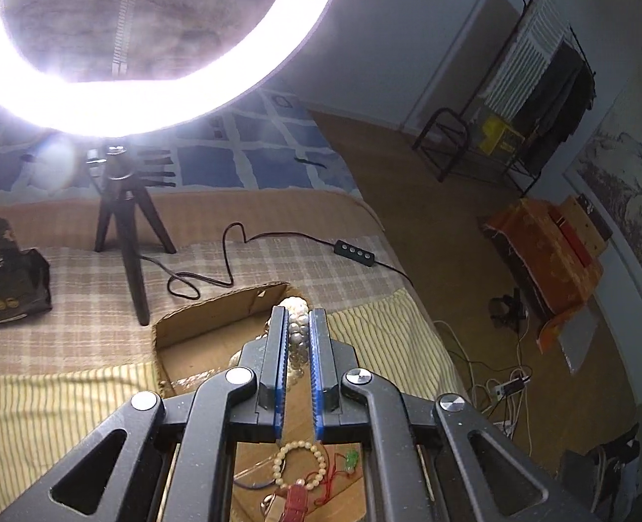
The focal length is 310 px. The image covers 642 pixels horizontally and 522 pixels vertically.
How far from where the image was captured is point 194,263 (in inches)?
14.92

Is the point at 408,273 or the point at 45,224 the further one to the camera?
the point at 408,273

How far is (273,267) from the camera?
1.401 feet

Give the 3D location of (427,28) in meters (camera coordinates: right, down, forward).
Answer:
(0.680, -1.363, 1.358)

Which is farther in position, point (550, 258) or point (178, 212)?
point (550, 258)

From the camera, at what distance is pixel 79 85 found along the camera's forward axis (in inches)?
5.01

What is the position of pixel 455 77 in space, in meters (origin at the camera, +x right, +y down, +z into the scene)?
(0.990, -1.268, 1.728)

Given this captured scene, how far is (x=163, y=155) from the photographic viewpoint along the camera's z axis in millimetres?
497

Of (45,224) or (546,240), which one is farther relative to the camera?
(546,240)

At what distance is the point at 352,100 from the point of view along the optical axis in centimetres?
170.3

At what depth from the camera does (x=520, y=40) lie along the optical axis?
110.8 centimetres

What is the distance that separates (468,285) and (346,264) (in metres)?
0.94

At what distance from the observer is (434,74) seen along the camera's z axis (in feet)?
5.50

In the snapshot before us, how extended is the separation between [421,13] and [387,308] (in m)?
1.75

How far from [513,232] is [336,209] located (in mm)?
1325

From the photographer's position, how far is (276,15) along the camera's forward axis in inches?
5.88

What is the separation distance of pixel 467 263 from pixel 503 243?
39.3 cm

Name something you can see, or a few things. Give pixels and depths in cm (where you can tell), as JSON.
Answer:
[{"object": "long cream bead necklace", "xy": [298, 332]}, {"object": "red-strap watch", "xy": [290, 503]}, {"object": "small tripod", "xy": [131, 243], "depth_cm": 25.4}, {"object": "cream bead bracelet", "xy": [300, 463]}]
